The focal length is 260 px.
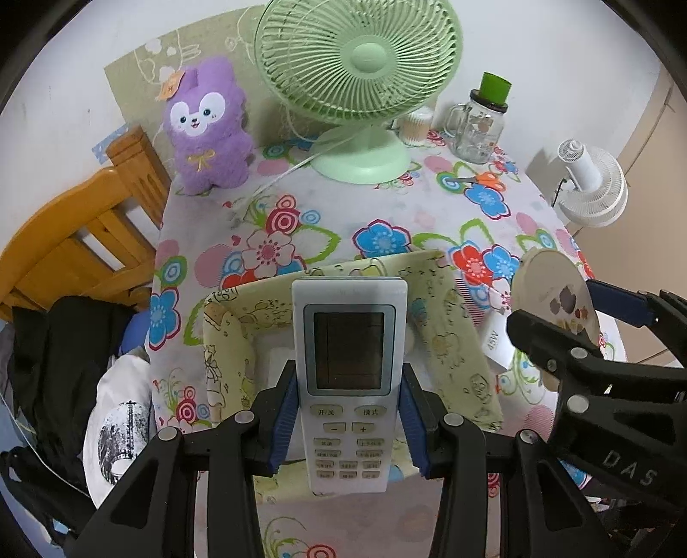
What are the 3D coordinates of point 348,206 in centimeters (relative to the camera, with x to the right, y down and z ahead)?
(0.4, -12.9, 35.2)

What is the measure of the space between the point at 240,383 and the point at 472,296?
0.27 metres

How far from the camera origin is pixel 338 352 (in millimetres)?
100

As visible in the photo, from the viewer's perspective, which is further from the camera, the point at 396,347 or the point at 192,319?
the point at 192,319

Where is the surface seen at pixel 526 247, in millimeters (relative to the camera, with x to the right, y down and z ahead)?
(279, -81, 334)

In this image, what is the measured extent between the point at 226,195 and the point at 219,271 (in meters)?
0.15

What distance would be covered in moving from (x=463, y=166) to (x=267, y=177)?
1.147ft

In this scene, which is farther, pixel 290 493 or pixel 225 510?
pixel 290 493

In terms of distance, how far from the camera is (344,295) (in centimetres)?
9.7

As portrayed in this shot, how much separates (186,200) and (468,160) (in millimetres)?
516

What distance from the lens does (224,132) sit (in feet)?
0.96

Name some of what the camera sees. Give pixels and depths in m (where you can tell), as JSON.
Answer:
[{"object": "glass mug-jar", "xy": [477, 127]}, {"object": "round table", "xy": [387, 215], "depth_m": 0.346}, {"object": "purple plush rabbit", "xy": [208, 125], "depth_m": 0.274}, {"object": "yellow fabric basket", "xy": [455, 309], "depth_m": 0.190}, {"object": "white air-conditioner remote", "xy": [350, 378], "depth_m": 0.102}, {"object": "green desk fan", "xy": [359, 86], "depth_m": 0.199}]

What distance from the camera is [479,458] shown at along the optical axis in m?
0.06

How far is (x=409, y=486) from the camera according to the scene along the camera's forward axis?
207 millimetres

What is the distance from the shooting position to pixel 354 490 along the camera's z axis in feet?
0.39

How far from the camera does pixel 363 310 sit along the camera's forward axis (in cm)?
9.7

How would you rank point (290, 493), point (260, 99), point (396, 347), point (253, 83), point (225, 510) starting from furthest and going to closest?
point (260, 99) > point (253, 83) > point (290, 493) > point (396, 347) > point (225, 510)

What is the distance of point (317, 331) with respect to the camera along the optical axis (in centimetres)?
9.9
